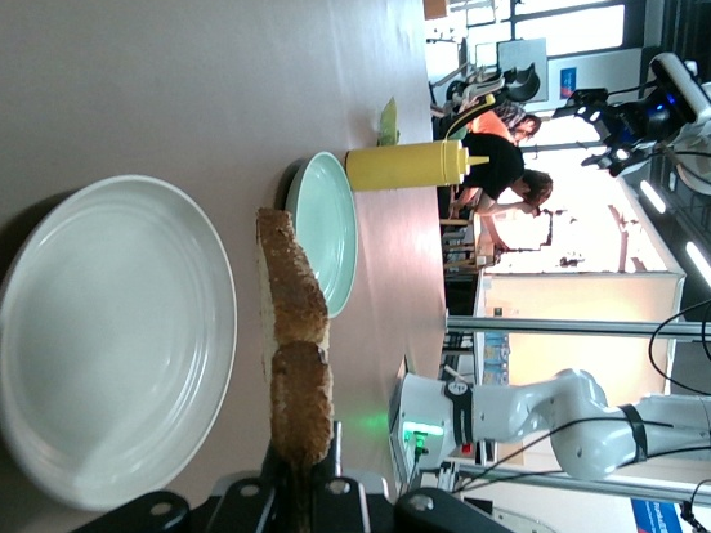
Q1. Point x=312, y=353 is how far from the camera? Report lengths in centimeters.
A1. 14.4 cm

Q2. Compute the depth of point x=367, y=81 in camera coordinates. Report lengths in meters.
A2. 0.887 m

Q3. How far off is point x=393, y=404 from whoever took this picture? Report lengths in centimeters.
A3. 103.0 cm

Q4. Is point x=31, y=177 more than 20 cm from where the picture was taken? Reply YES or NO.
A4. YES

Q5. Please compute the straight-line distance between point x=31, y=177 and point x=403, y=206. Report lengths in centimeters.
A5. 94.5 cm

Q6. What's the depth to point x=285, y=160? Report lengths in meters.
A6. 0.563 m

